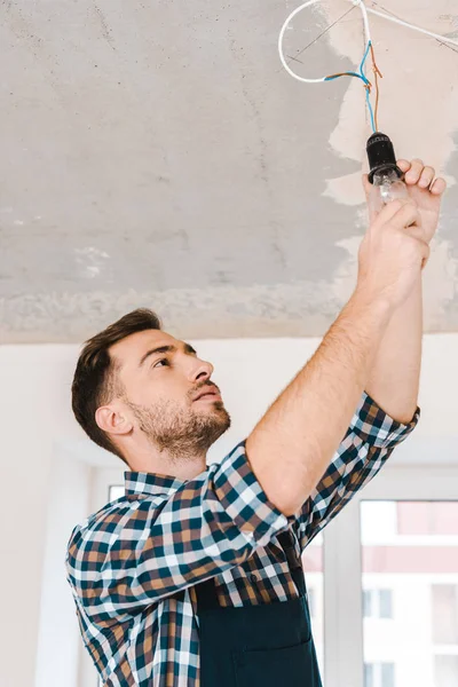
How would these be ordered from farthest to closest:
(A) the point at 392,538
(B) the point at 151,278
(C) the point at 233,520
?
(A) the point at 392,538 > (B) the point at 151,278 > (C) the point at 233,520

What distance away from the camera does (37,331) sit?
2.57 m

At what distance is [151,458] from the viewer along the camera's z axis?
4.65 feet

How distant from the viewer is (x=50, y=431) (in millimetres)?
2568

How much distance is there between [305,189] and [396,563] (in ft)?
4.88

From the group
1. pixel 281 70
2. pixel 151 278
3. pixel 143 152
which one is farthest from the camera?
pixel 151 278

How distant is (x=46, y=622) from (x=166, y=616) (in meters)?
1.47

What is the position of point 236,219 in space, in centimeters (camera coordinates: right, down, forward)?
(2, -30, 188)

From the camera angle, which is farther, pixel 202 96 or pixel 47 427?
pixel 47 427

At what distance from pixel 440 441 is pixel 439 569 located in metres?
0.50

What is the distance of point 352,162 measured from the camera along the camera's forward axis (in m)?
1.66

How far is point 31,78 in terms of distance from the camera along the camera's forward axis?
4.64ft

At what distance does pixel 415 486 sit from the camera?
9.04 feet

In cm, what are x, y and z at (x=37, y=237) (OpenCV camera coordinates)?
(-49, -27, 200)

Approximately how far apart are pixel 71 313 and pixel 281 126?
1.12 m

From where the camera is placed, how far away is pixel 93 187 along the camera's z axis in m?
1.76

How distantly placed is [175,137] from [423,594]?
180 centimetres

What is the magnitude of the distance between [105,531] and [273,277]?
3.99 feet

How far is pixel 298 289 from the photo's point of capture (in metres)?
2.26

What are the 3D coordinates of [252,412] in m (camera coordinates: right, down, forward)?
(0.07, 0.22, 2.49)

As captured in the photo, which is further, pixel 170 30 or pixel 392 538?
pixel 392 538

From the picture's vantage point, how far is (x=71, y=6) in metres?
1.25
